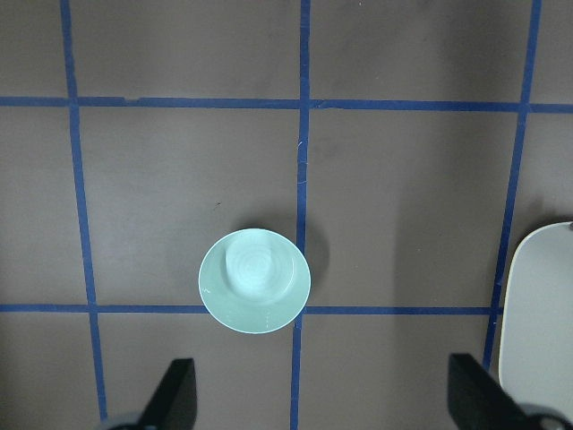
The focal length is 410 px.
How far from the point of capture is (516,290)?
48.9 cm

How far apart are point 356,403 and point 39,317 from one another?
40.3cm

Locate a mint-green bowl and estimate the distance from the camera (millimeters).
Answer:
[253,279], 484 millimeters

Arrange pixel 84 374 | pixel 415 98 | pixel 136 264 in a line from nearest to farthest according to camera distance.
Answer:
pixel 415 98, pixel 136 264, pixel 84 374

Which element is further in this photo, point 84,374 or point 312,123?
point 84,374

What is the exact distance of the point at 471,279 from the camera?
1.611 ft

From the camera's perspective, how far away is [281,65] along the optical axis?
0.431m

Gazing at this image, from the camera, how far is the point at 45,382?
1.682 feet

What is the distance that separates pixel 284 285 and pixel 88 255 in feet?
0.748

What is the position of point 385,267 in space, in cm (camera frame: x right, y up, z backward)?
(11.0, -6.5, -48.5)

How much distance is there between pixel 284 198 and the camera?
0.464m

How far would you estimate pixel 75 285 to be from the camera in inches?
19.01

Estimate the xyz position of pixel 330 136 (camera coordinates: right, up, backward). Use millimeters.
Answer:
(42, 82, -448)

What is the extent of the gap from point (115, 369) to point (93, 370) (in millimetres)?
27

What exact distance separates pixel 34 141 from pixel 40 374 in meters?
0.287

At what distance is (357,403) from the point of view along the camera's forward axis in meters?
0.528

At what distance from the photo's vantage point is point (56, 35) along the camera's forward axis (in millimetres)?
420

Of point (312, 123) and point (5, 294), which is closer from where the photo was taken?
point (312, 123)
